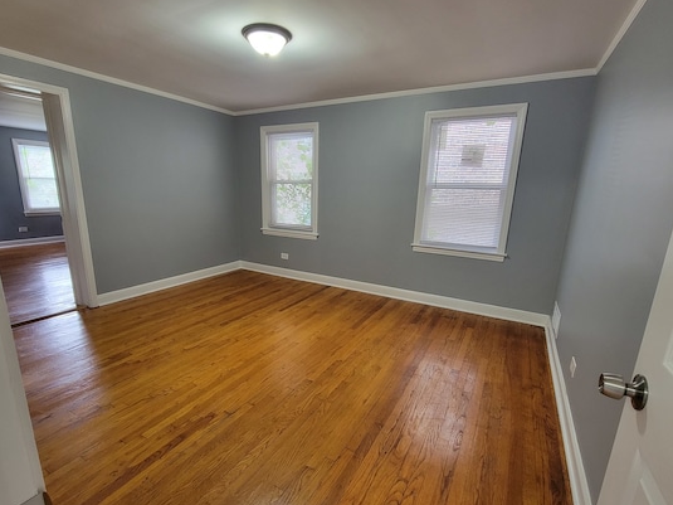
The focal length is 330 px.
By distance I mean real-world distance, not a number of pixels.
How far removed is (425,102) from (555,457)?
10.7ft

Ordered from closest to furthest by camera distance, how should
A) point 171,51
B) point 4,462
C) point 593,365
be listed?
point 4,462, point 593,365, point 171,51

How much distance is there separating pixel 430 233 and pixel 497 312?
1097mm

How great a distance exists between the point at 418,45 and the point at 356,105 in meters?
1.51

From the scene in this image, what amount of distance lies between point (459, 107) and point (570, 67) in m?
0.89

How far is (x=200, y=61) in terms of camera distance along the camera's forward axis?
2.86m

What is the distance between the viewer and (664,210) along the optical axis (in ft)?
3.81

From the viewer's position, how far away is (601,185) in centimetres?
206

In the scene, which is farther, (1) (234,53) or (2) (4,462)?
(1) (234,53)

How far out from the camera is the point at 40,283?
4.24 metres

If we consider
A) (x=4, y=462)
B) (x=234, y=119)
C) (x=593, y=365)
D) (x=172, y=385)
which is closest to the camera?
(x=4, y=462)

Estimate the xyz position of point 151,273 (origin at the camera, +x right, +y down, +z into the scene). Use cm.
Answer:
(-230, 28, 399)

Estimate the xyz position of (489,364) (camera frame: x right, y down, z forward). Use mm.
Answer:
(1198, 889, 2633)

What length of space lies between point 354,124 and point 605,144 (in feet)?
8.32

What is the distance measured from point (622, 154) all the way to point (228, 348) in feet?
9.25

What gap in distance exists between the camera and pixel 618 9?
6.62 feet

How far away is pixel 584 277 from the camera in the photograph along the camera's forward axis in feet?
6.88

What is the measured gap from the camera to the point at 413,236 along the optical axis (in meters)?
3.91

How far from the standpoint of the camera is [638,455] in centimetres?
68

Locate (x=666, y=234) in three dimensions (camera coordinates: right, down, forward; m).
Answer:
(1.04, -0.05, 1.11)

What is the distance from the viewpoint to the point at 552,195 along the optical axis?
3.22 meters

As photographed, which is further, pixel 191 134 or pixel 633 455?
pixel 191 134
